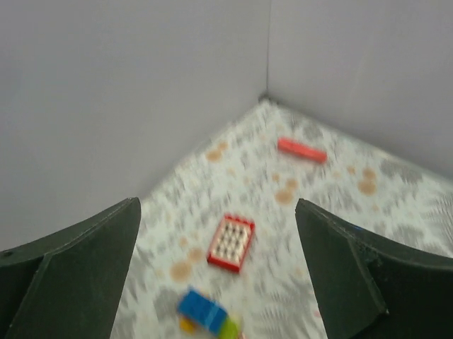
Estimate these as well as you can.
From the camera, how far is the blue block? 36.0 centimeters.
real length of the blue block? 6.0 centimeters.
